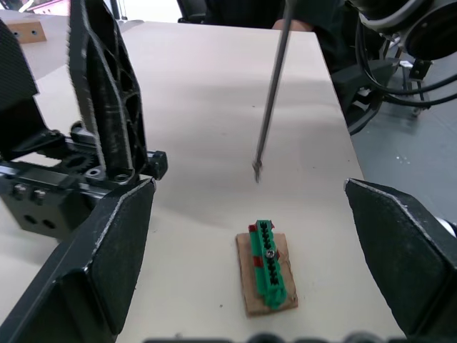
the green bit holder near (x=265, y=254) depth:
0.149 m.
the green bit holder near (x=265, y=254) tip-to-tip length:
0.048 m.
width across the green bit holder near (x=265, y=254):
0.013 m.
